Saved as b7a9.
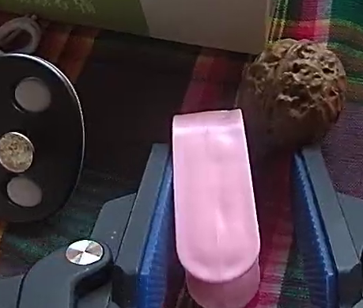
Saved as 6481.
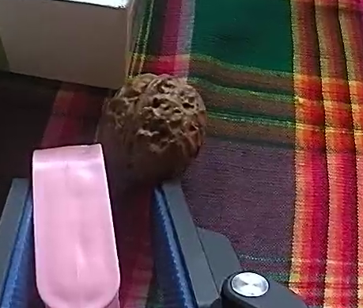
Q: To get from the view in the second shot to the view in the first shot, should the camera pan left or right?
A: left
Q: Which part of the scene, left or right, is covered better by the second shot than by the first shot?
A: right
